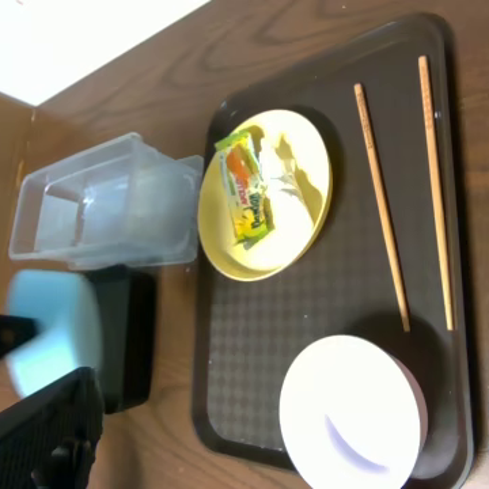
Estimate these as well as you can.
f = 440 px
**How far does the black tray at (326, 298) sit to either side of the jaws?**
0.034m to the right.

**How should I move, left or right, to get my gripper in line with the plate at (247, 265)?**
From what I can see, left.

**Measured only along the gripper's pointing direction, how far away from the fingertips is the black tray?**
Close to 0.279m.

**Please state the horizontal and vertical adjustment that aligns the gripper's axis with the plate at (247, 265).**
Go 0.046m to the left and 0.149m down.

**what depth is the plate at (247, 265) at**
Depth: 0.476m.

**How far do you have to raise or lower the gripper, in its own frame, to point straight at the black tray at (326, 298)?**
The gripper should go 0.145m down.

